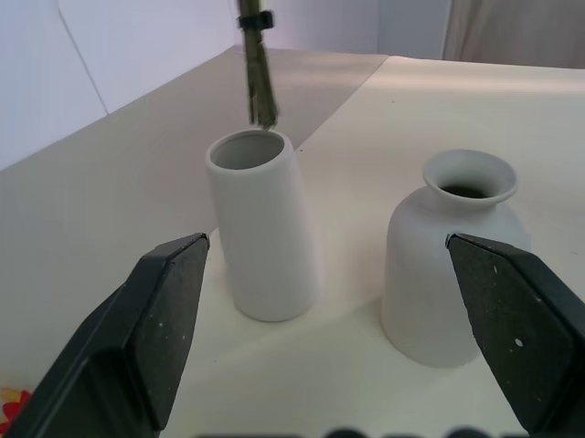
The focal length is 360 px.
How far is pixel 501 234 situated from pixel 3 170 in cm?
64.5

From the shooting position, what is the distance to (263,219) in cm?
22.8

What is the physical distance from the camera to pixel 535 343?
6.7 cm

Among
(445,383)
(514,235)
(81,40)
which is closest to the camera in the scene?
(514,235)

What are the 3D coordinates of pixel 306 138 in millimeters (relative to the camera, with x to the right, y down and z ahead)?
(20, -116, 514)

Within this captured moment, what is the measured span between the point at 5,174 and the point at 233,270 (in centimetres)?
48.5

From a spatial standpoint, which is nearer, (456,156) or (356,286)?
(456,156)

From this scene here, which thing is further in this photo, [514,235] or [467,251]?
[514,235]

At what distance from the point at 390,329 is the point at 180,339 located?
0.21 metres

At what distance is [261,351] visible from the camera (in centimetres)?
27.9

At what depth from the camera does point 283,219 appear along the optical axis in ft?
0.78

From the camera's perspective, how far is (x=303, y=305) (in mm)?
285

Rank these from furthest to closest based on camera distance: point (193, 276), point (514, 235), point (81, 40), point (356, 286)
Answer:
point (81, 40) → point (356, 286) → point (514, 235) → point (193, 276)

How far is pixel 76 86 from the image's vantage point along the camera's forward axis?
0.58 meters

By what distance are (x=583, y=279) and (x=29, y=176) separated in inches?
26.85

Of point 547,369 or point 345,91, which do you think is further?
point 345,91

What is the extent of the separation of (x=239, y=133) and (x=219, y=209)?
5.1 cm

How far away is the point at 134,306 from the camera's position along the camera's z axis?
0.06 m

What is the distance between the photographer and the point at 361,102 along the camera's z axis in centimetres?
58.3

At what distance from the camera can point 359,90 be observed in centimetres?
62.2

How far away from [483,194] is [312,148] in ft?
1.04

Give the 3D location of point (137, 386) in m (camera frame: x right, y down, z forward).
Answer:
(-0.027, 0.029, 0.062)

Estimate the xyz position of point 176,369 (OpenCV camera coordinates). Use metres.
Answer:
(-0.024, 0.032, 0.076)
